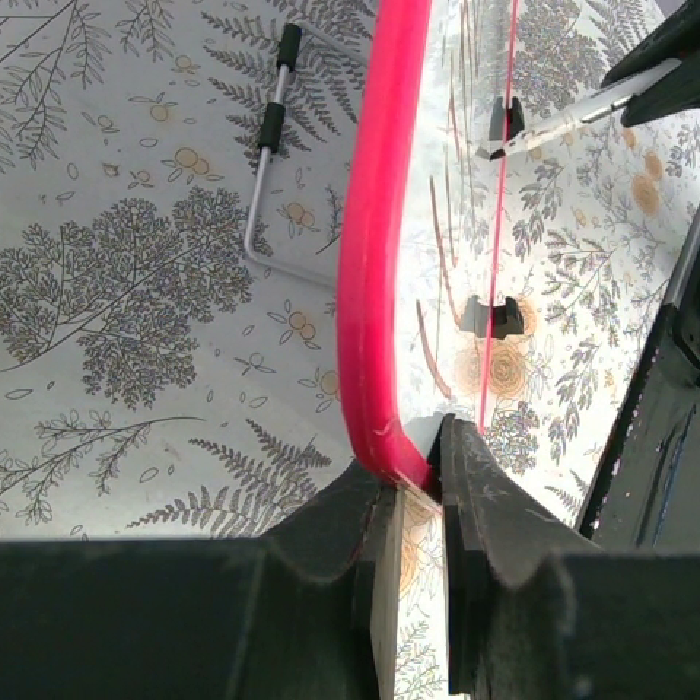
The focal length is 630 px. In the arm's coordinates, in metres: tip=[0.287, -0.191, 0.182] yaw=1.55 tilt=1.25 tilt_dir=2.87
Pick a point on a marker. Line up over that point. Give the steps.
Marker: pixel (604, 102)
Going straight down, the gripper lands at: (206, 486)
Error right in the picture ~ 0.088 m
Error up in the picture ~ 0.142 m
Picture right, in the arm's axes = (cos(yaw), sin(yaw)) = (cos(1.55), sin(1.55)) = (0.021, 1.000)
Picture up, in the arm's axes = (-sin(yaw), cos(yaw)) = (-1.000, 0.021)
Move = error right * picture right + error up * picture up = 0.088 * (0.021, 1.000) + 0.142 * (-1.000, 0.021) = (-0.140, 0.091) m
Target = tip + move = (0.287, -0.191) + (-0.140, 0.091) = (0.147, -0.100) m
Length of the move = sqrt((-0.140)**2 + 0.091**2) = 0.167 m
Lined up before moving (within 0.02 m)? 0.167 >= 0.02, so no
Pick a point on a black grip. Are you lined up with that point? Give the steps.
Black grip: pixel (273, 117)
Going straight down, the gripper lands at: (206, 486)
Error right in the picture ~ 0.010 m
Error up in the picture ~ 0.192 m
Picture right, in the arm's axes = (cos(yaw), sin(yaw)) = (cos(1.55), sin(1.55)) = (0.021, 1.000)
Picture up, in the arm's axes = (-sin(yaw), cos(yaw)) = (-1.000, 0.021)
Move = error right * picture right + error up * picture up = 0.010 * (0.021, 1.000) + 0.192 * (-1.000, 0.021) = (-0.192, 0.014) m
Target = tip + move = (0.287, -0.191) + (-0.192, 0.014) = (0.095, -0.177) m
Length of the move = sqrt((-0.192)**2 + 0.014**2) = 0.193 m
Lined up (within 0.02 m)? 0.193 >= 0.02, so no
